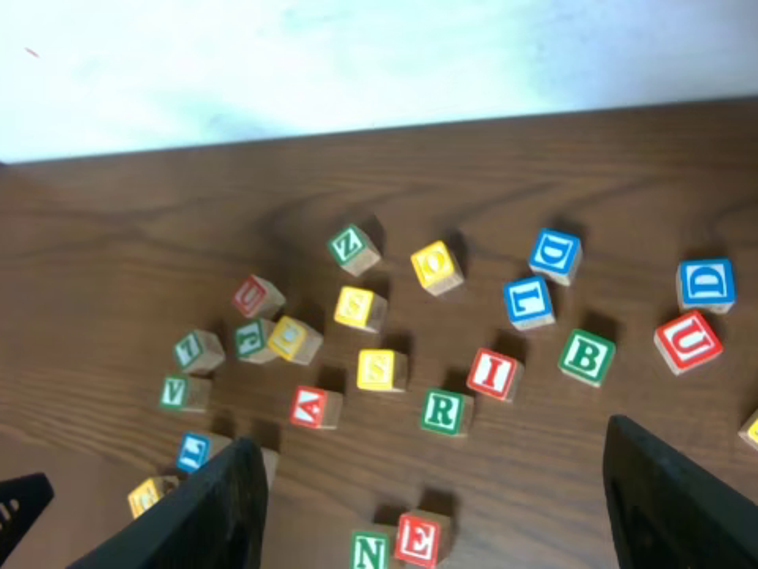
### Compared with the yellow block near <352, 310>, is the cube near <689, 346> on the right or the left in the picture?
Right.

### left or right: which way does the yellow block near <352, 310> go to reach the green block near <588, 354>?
Right.

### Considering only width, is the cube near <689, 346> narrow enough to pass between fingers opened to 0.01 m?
No.

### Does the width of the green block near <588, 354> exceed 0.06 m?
No.

